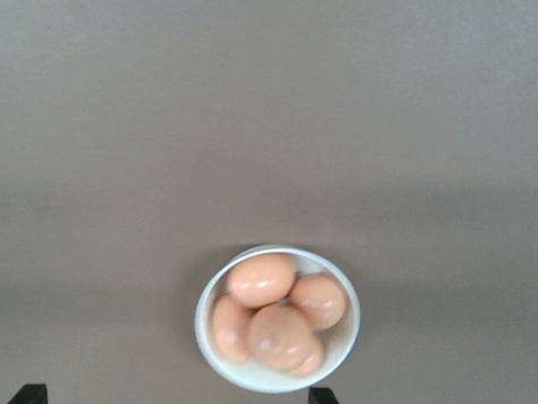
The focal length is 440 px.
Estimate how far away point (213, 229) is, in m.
0.351
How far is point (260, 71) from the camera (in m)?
0.315
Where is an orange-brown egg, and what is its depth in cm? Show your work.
Pixel: (229, 319)
Edge pixels: (230, 360), (232, 299)
Size in the image = √((232 - 230)² + (360 - 299)²) = 61 px
Actual size ≈ 4.6 cm
Depth = focal length · actual size / size in the image = 440 · 4.6 / 61 = 33.2 cm
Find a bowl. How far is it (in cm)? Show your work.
Pixel: (255, 377)
Edge pixels: (221, 376), (333, 264)
Size in the image = √((333 - 221)² + (376 - 264)²) = 158 px
Actual size ≈ 12.1 cm
Depth = focal length · actual size / size in the image = 440 · 12.1 / 158 = 33.7 cm
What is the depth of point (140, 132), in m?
0.332
